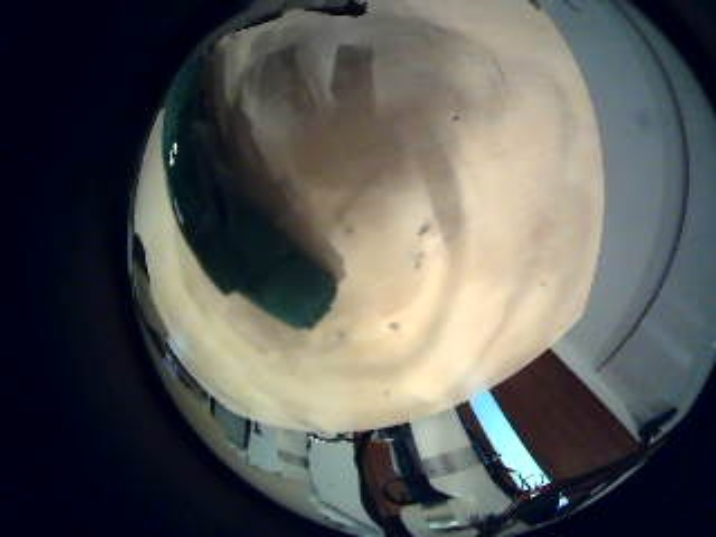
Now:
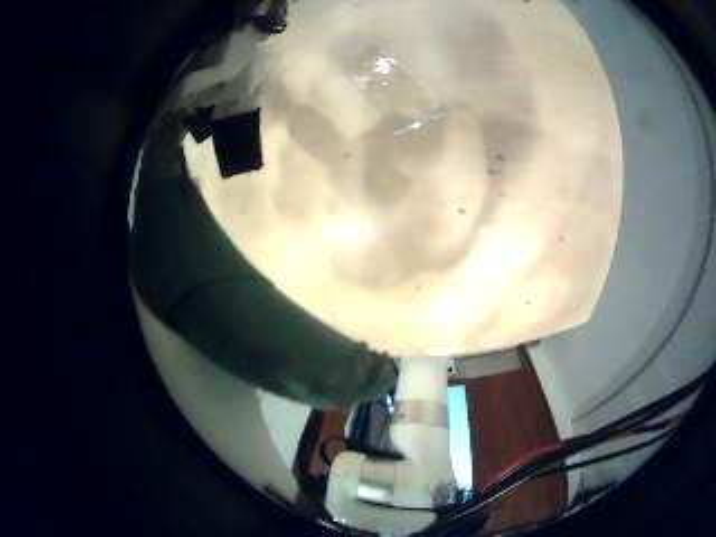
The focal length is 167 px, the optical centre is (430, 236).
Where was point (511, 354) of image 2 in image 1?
hidden
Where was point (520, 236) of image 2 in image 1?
[487, 313]
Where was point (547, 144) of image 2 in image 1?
[502, 160]
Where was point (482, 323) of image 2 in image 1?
[472, 384]
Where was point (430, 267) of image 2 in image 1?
[385, 381]
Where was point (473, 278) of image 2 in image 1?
[442, 369]
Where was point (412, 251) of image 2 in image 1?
[353, 377]
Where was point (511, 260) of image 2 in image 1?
[483, 337]
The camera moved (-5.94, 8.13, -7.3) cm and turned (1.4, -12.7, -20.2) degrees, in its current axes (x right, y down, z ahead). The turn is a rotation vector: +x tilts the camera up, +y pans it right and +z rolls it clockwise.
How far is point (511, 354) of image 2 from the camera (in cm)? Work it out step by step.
Match in image 1: hidden, so can't triangulate
Estimated depth: about 127.0 cm
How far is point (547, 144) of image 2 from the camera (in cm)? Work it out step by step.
Match in image 1: (502, 160)
Lens distortion: too large to triangulate
Estimated depth: about 14.7 cm
